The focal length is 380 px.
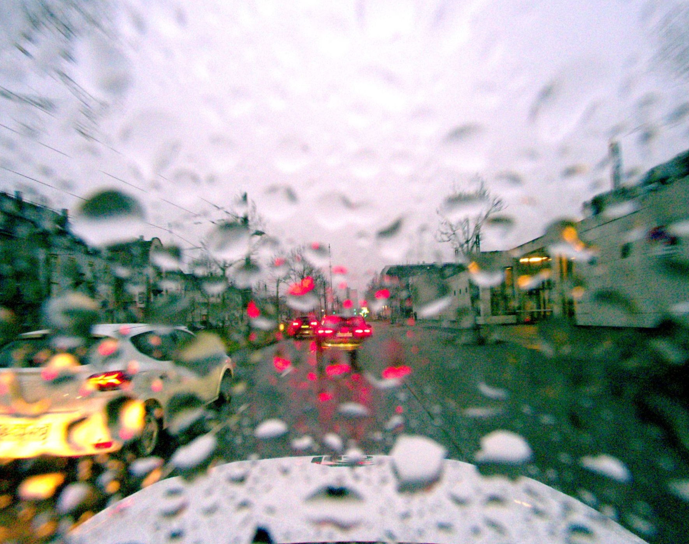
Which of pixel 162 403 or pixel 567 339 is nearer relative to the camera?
pixel 162 403

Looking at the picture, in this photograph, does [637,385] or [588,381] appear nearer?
[637,385]

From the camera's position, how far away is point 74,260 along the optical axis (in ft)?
168

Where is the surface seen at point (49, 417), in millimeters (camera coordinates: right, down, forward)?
(-2488, 1210, 3016)

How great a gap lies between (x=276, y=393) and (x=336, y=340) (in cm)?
425

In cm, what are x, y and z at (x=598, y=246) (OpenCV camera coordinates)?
(1235, -115, 1892)

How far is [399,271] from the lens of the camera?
142ft

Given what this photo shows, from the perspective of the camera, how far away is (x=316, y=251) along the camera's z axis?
44566 mm

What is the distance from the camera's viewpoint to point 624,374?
23.9ft

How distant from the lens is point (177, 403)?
456 centimetres

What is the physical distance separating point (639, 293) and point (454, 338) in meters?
7.75

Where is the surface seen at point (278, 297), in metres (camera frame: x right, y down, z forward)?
(-5.48, 2.12, 30.72)

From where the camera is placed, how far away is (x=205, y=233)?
17613mm

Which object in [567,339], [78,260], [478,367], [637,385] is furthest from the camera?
[78,260]

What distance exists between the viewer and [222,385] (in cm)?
600

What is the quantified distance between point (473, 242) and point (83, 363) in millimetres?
16889

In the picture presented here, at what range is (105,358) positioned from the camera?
3.50 meters

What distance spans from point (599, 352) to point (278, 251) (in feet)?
79.1

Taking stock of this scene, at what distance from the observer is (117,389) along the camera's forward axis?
339 centimetres

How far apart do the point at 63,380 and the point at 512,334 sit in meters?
18.7

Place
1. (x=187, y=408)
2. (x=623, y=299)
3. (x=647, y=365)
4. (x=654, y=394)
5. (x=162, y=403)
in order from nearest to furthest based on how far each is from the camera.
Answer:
(x=162, y=403), (x=187, y=408), (x=654, y=394), (x=647, y=365), (x=623, y=299)

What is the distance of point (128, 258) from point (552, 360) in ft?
232
